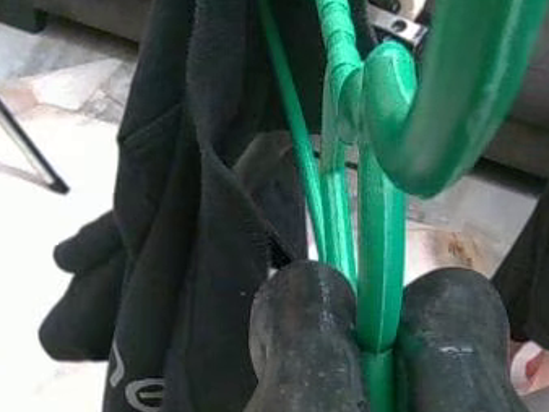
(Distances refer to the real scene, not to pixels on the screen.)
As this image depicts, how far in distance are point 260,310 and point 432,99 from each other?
0.037 m

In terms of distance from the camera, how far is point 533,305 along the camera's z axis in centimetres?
88.2

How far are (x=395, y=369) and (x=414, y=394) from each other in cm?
1.0

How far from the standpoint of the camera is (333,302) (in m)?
0.084

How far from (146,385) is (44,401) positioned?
2.570 feet

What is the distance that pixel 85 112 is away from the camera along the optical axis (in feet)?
5.031

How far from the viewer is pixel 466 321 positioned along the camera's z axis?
0.079 meters

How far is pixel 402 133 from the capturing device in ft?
0.241

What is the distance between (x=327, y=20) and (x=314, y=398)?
9.1 centimetres

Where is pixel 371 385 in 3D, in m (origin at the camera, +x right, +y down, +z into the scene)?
(0.012, 0.022, 0.076)

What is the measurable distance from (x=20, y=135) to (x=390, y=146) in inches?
50.68

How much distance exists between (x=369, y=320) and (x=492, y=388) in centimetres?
1.9

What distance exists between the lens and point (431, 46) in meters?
0.065

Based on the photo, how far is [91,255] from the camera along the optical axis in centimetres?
31.7

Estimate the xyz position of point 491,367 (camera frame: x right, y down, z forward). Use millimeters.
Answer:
(24, 18, 71)

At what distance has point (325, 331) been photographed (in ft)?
0.251

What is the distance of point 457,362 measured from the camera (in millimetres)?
70

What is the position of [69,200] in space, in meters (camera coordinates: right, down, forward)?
(-0.397, -0.007, 1.300)
